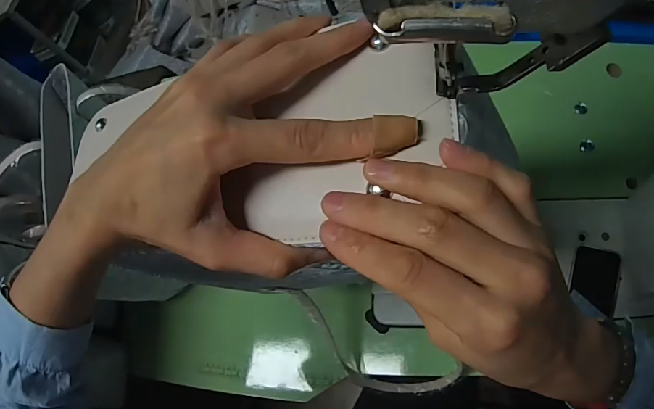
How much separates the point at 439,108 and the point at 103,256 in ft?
0.614

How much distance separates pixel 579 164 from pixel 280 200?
22.06 inches

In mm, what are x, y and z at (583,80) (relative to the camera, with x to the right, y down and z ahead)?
(424, -211, 636)

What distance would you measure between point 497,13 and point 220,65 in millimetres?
143

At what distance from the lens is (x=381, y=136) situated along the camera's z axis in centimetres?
18.7

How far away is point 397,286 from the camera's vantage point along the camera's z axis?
167 mm

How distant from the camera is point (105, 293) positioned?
1.768ft

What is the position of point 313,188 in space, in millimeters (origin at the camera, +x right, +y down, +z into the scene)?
(-6, -8, 215)

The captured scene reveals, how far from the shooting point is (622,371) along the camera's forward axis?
0.205 m

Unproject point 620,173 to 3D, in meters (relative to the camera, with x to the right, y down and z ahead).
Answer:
(0.447, -0.049, 0.578)

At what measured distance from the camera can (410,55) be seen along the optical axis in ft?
0.667

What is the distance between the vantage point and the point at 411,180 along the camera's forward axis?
0.175 meters

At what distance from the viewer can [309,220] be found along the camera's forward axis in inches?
8.39

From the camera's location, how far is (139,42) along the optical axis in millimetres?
1953

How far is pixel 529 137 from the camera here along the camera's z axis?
2.069 feet
